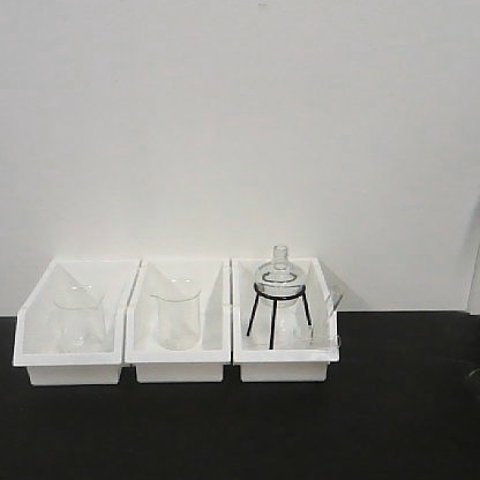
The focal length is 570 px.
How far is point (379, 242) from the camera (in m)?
1.001
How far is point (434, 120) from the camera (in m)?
0.930
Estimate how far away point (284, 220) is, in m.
0.988
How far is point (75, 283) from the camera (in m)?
1.007
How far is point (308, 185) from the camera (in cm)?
96.0
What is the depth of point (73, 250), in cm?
100.1
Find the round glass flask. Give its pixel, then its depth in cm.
(278, 287), 89.4 cm
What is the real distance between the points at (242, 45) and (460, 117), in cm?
37.3
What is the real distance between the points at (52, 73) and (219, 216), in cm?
34.9
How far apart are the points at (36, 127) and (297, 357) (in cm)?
55.5
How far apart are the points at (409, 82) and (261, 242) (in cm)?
35.5
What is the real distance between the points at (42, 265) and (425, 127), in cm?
69.9
